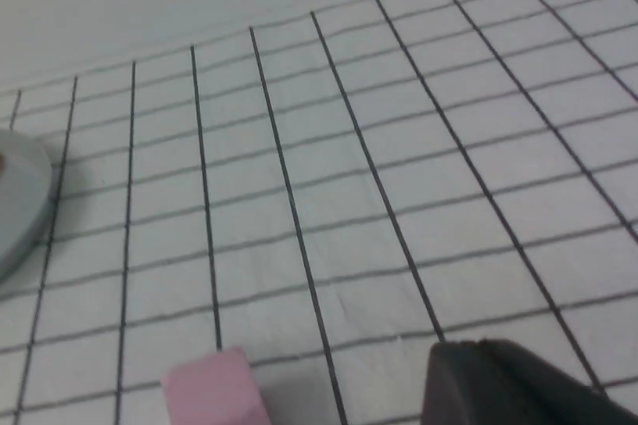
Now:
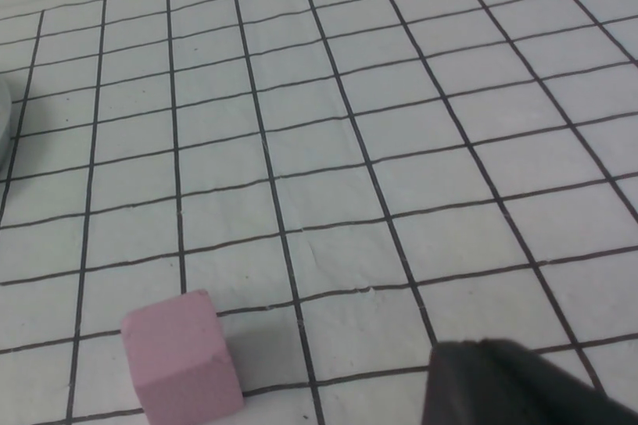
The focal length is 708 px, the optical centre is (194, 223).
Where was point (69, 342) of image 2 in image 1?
[112, 396]
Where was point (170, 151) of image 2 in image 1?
[201, 209]
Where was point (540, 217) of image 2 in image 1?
[559, 263]
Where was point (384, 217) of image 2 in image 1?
[408, 267]
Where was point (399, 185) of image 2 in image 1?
[422, 235]
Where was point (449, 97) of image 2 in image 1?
[467, 148]
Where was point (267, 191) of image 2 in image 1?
[295, 244]
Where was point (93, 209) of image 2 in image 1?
[131, 267]
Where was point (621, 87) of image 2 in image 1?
[634, 133]
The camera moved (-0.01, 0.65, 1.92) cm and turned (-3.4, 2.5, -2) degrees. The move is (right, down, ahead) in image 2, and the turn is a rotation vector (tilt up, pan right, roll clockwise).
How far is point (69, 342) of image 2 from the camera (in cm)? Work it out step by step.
Same point in image 1: (112, 396)
Lens distortion: small
With the camera's turn undone = (112, 396) rotated by (3.4, -2.5, 2) degrees = (77, 350)
Parallax in x = 77 - 69 = 8 px, too small to triangulate
Depth by eye: about 30.6 cm
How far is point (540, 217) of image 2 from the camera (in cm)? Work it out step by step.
Same point in image 1: (559, 263)
Lens distortion: small
With the camera's turn undone = (559, 263) rotated by (3.4, -2.5, 2) degrees = (519, 232)
Parallax in x = 519 - 540 = -21 px
Pixels from centre = 519 - 194 = 325 px
Depth = (focal length * move right - pixels from centre * move ahead) / parallax = (708 * (-0.01) - 325 * 1.92) / (-21) = (-7.08 - 624) / (-21) = -631.08 / (-21) = 30.1 cm
